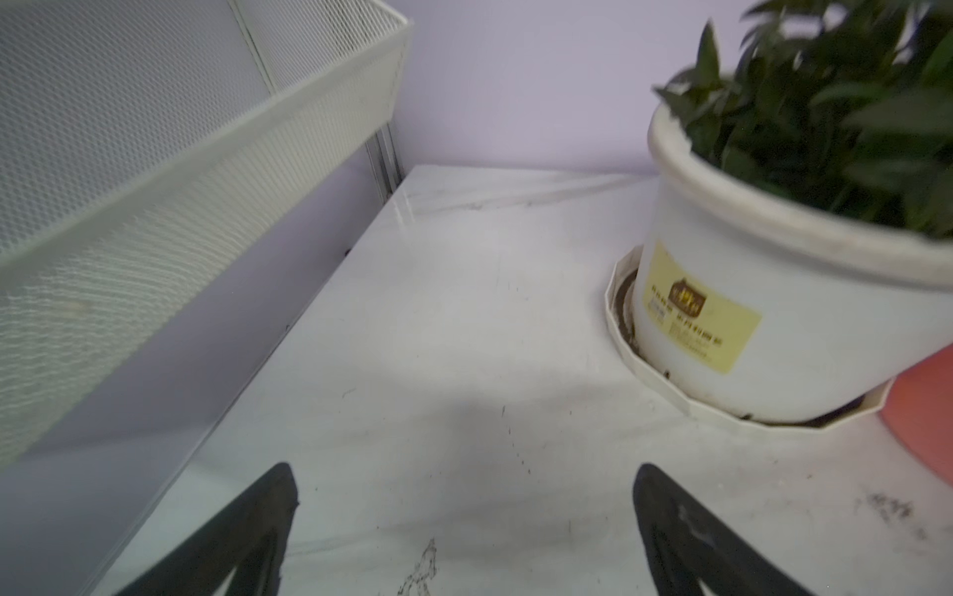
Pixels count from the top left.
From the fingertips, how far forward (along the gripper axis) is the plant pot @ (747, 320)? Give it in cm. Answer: 6.9
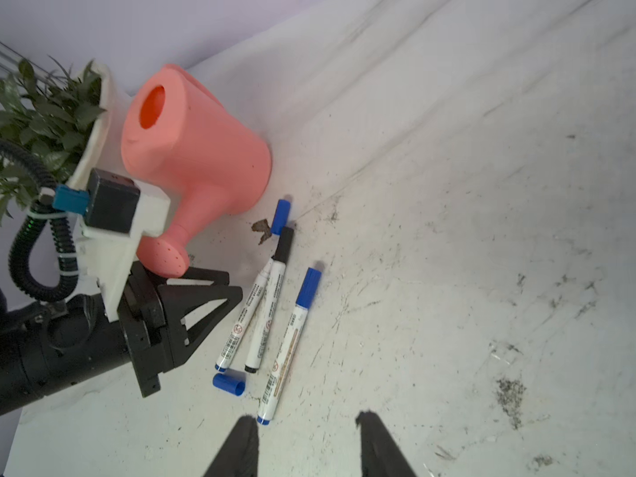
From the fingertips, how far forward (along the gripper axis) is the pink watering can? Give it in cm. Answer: 21.6
